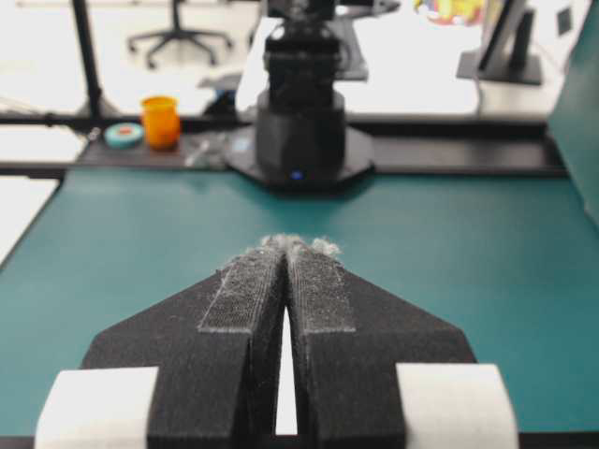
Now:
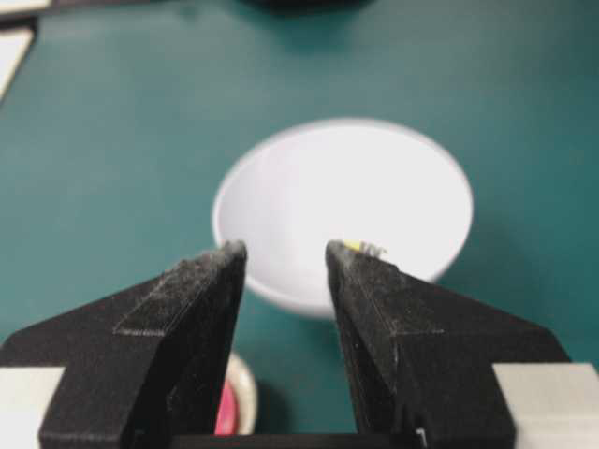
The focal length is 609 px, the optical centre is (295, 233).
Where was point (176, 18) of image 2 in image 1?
[187, 188]
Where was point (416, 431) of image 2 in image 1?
on the gripper
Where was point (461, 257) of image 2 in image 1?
hidden
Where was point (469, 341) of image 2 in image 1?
on the gripper
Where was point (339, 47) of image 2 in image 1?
[324, 231]
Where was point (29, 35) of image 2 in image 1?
[55, 184]
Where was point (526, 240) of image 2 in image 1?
hidden
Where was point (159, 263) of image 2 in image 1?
hidden
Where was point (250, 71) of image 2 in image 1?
[246, 242]
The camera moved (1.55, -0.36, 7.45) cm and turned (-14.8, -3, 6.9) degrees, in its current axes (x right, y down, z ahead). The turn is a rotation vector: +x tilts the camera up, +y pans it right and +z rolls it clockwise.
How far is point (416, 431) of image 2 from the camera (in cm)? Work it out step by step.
Match in image 1: it moves with the camera, so can't triangulate
Depth ≈ 8.3 cm
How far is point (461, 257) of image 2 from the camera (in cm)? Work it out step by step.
Match in image 1: hidden, so can't triangulate
Depth ≈ 41.1 cm
